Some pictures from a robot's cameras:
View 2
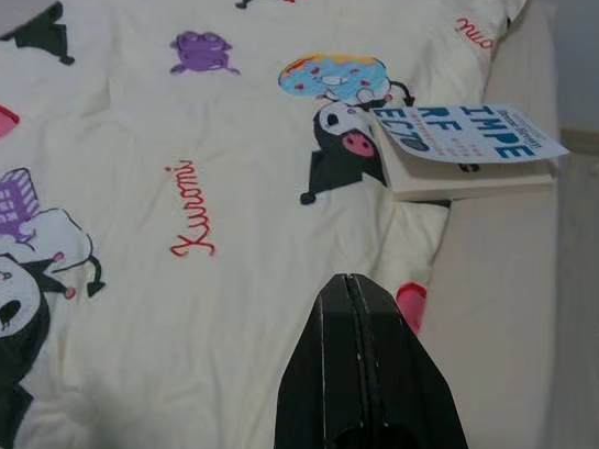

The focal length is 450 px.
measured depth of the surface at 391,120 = 550mm
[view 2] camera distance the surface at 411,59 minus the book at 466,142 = 115mm
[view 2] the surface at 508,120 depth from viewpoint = 560mm
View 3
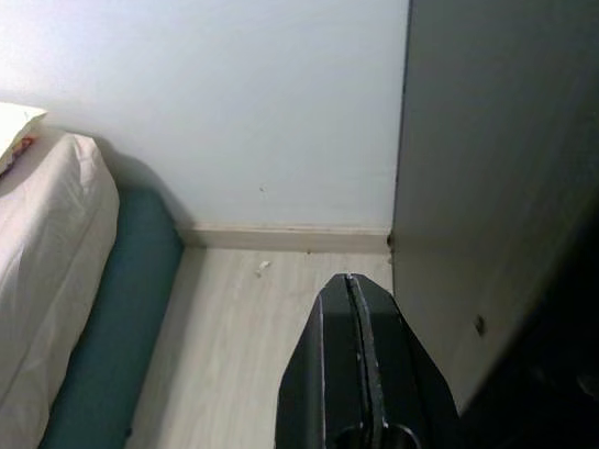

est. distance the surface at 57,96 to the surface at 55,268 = 290mm
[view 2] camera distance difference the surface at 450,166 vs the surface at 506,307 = 81mm
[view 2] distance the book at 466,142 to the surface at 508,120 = 90mm
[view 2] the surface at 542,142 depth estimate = 514mm
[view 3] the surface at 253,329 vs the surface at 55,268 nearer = the surface at 55,268
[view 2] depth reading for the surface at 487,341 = 417mm
